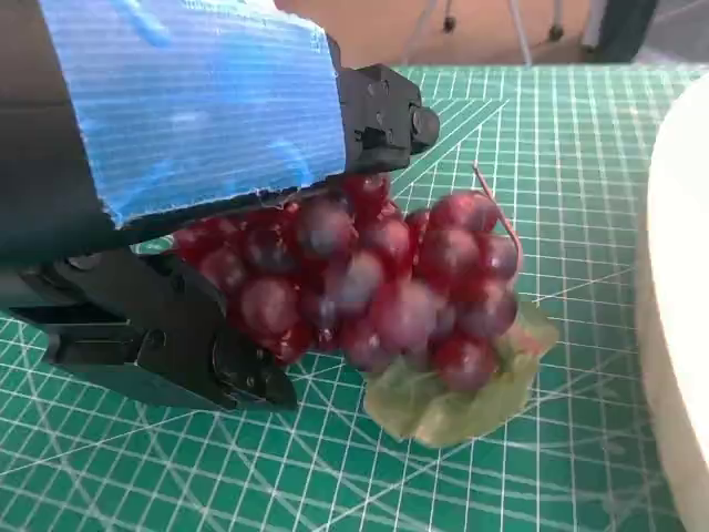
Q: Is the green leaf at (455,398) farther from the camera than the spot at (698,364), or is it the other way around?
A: the green leaf at (455,398)
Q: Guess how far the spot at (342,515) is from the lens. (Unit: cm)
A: 13.1 centimeters
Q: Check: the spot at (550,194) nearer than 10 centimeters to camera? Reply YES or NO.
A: NO
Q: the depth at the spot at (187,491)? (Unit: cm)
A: 14.3 centimeters
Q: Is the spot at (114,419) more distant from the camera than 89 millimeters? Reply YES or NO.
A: YES
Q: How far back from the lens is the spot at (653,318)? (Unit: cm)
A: 9.4 centimeters
